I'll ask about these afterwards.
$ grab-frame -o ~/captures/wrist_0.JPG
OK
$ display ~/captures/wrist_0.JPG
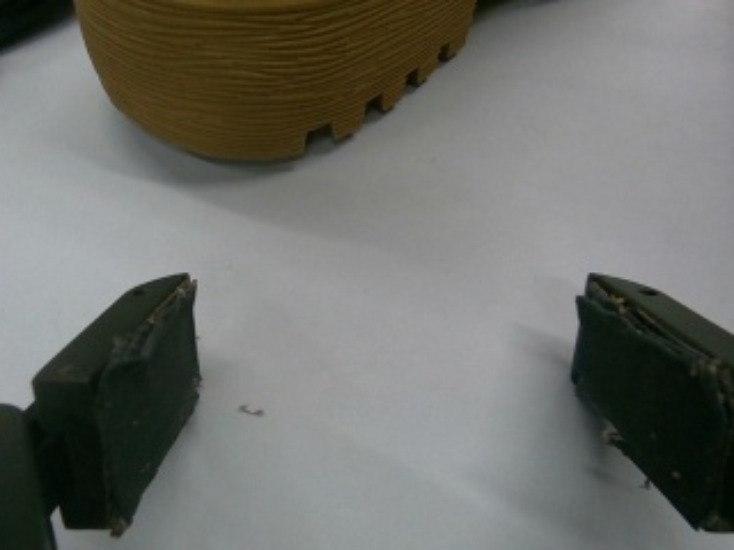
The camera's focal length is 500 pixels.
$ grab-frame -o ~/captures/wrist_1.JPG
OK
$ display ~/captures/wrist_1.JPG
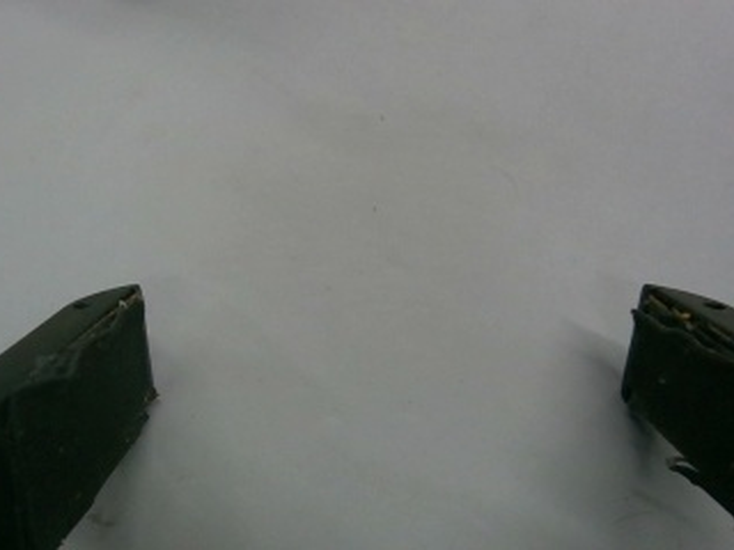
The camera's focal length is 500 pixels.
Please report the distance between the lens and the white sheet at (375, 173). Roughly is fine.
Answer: ~12 cm
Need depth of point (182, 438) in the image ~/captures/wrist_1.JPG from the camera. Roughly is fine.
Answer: ~9 cm
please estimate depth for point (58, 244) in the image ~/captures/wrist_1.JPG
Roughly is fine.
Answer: ~11 cm
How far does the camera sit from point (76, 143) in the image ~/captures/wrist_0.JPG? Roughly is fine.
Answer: ~14 cm
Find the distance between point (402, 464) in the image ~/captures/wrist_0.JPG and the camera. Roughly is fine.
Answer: ~9 cm
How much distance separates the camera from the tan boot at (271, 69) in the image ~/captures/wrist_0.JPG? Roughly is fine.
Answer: ~11 cm
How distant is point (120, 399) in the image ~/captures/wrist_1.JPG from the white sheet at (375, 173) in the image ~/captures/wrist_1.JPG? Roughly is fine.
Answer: ~8 cm
